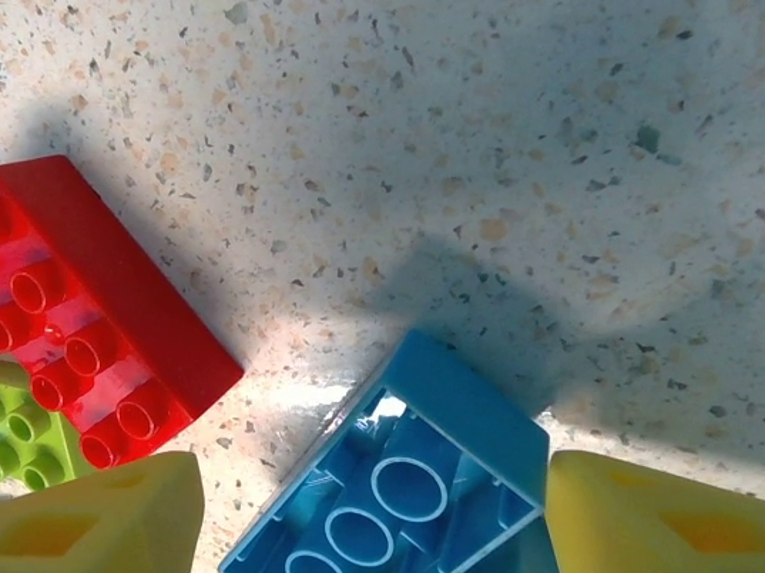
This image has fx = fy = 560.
Give me the fingertip distance to the upturned blue brick located at (398, 479).
About 0.8 cm
